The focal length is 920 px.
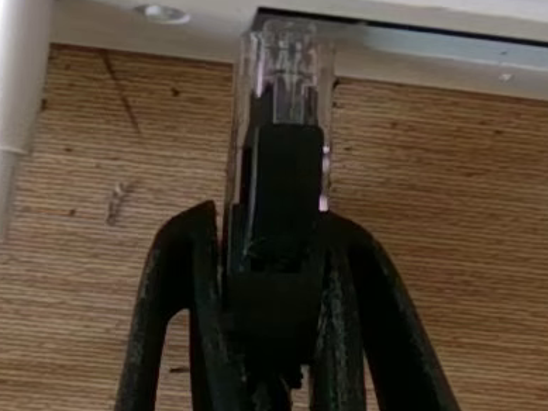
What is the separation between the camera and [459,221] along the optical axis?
6.19 inches

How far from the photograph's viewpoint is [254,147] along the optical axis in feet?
0.373

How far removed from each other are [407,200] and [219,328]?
0.059m

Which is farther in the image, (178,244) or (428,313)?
(428,313)

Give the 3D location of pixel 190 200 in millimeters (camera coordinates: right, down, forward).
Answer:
(-14, 0, 150)

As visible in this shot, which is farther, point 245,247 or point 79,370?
point 79,370

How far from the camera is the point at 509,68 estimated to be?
0.142 m

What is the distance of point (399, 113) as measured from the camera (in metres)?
0.157

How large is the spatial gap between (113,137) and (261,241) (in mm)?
47

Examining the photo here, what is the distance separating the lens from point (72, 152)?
0.149 metres

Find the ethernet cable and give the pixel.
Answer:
(281,180)

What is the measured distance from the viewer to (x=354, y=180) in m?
0.155

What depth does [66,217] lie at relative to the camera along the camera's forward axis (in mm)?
148

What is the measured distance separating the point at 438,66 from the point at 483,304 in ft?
0.134

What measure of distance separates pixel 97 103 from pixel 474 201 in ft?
0.210

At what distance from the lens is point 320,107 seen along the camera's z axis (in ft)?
0.391

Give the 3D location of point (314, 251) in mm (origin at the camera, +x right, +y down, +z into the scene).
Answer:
(5, 6, 114)
